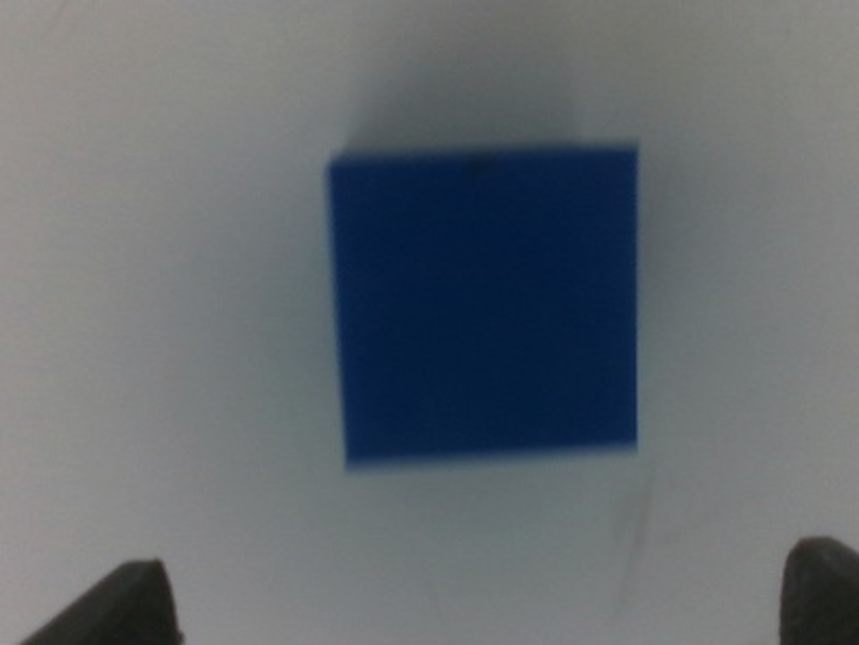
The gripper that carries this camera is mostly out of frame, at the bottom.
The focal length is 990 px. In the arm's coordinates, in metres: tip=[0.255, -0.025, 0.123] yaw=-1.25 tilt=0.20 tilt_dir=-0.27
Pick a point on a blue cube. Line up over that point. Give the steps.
Blue cube: at (481, 235)
Where the gripper would land: (423, 429)
Error right in the image ≈ 0.008 m
Error up in the image ≈ 0.045 m
Image right, in the arm's axes = (cos(yaw), sin(yaw)) = (cos(-1.25), sin(-1.25)) = (0.315, -0.949)
Image up, in the arm's axes = (-sin(yaw), cos(yaw)) = (0.949, 0.315)
Move = error right × image right + error up × image up = 0.008 × (0.315, -0.949) + 0.045 × (0.949, 0.315) = (0.045, 0.007) m
Goal = tip + move = (0.255, -0.025) + (0.045, 0.007) = (0.300, -0.018) m
Length of the move = √(0.045² + 0.007²) = 0.046 m
Lined up before the move (within 0.02 m)? 0.046 ≥ 0.02, so no
